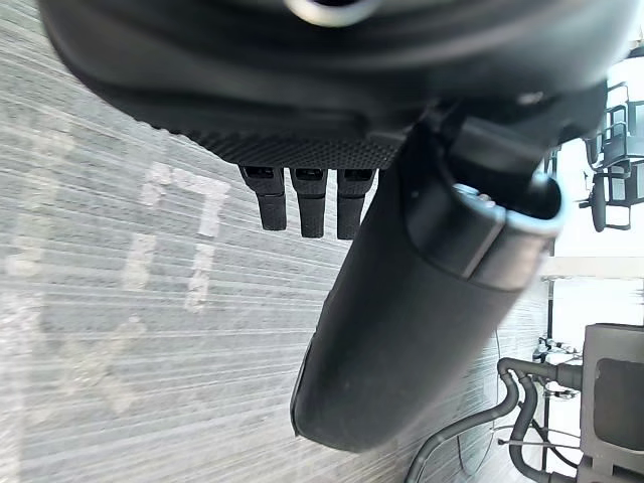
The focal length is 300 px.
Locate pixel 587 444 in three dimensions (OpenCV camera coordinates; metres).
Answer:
(0.689, 0.522, 0.818)

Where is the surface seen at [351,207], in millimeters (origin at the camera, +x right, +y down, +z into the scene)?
(7, -23, 144)

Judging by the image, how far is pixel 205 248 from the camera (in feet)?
2.116

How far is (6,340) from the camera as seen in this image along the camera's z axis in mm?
441

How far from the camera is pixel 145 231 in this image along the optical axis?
0.568 meters

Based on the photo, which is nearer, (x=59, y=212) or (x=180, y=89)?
(x=180, y=89)

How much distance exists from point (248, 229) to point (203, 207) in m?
0.111

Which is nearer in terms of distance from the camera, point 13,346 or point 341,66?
point 341,66

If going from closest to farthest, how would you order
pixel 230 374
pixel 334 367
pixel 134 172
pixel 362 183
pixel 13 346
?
pixel 334 367, pixel 362 183, pixel 13 346, pixel 134 172, pixel 230 374

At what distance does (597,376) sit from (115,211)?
121.7 cm

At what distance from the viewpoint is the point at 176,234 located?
0.605 meters

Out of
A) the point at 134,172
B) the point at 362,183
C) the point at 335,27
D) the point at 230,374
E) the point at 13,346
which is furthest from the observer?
the point at 230,374

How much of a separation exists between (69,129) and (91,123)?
0.107ft

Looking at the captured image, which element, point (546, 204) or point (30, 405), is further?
point (30, 405)

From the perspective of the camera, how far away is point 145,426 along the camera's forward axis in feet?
1.882

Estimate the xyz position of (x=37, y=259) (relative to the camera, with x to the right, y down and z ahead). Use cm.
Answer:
(-46.7, 0.7, 46.6)

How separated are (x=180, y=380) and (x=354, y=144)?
69.5cm

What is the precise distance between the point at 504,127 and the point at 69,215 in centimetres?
64.5

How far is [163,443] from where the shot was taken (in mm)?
594

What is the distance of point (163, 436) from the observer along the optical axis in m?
0.595

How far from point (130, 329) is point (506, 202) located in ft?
2.187

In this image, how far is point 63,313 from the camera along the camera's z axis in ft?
1.608

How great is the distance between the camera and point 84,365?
0.510 meters
